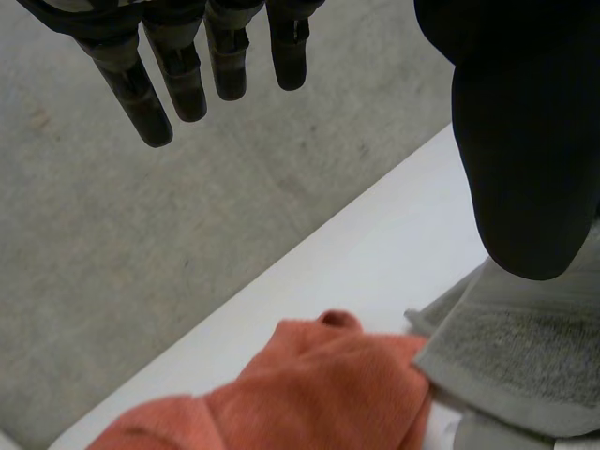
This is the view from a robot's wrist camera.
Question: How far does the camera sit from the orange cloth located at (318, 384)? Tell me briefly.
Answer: Approximately 25.0 centimetres.

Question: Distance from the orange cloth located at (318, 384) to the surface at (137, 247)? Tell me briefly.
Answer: About 46.6 centimetres, straight-line.

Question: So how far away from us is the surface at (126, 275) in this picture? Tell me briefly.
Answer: 60.7 centimetres from the camera.

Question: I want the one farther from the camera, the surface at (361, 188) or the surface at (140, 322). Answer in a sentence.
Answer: The more distant is the surface at (361, 188).

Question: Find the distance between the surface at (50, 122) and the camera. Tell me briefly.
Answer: Around 55.4 centimetres.

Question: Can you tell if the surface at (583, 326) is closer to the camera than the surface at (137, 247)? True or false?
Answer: True.

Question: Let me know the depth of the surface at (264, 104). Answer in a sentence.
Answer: The depth is 68.4 centimetres.

